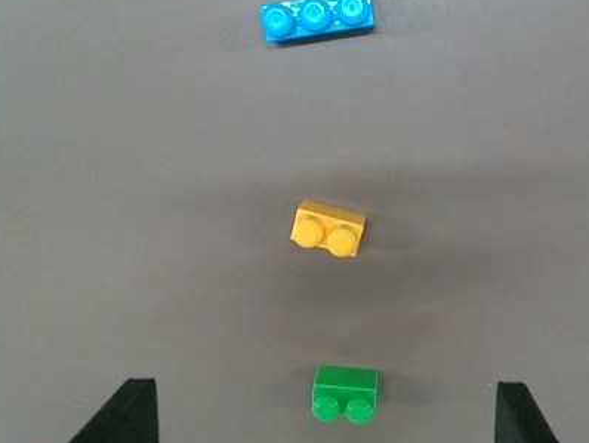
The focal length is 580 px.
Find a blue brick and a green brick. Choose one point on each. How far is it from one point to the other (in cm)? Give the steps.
Blue brick: at (318, 15), depth: about 47.3 cm
Green brick: at (344, 394), depth: about 55.7 cm
Offset in the image plane: about 34.6 cm
Depth offset = 55.7 - 47.3 = 8.4 cm
Distance = sqrt(offset in the image plane^2 + depth offset^2) = sqrt(34.6^2 + 8.4^2) = 35.6 cm
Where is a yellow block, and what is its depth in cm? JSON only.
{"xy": [329, 231], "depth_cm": 51.7}
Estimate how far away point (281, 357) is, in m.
0.591
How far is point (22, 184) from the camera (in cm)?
56.3
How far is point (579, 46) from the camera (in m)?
0.517
